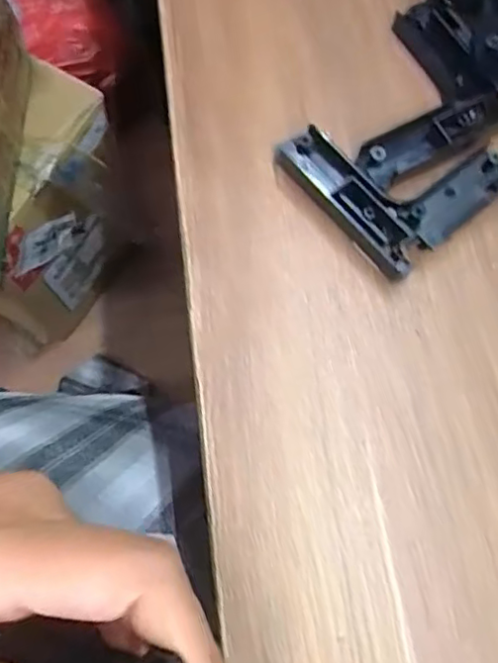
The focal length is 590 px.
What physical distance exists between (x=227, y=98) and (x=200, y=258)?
79 mm

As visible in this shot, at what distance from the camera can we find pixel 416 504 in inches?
8.06

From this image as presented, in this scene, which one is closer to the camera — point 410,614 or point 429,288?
point 410,614

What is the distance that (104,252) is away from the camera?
907 mm

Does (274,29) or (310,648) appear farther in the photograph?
(274,29)

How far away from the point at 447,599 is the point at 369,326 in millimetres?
95

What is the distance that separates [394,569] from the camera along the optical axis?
19.8 cm

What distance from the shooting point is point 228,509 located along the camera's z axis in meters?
0.20

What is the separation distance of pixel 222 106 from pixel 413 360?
0.447 feet

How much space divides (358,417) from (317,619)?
0.07m

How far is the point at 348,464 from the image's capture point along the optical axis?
0.21m

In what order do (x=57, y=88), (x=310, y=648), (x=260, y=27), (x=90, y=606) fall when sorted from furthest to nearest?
(x=57, y=88) > (x=260, y=27) > (x=310, y=648) > (x=90, y=606)

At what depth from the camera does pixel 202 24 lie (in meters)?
0.27

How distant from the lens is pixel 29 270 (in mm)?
761

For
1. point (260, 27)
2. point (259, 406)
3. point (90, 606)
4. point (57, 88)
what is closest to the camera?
point (90, 606)

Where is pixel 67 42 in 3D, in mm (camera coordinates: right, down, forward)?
(-290, -464, 936)

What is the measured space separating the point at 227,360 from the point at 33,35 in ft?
2.97

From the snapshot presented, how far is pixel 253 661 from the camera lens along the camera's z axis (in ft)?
0.62

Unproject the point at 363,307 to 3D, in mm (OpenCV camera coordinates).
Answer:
(44, -9, 227)

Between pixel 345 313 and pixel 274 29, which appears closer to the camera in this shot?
pixel 345 313

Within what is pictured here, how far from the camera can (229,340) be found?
223mm

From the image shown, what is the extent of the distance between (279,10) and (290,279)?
13.3cm

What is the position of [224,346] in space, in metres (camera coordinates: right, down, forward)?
(-0.009, 0.006, 0.222)
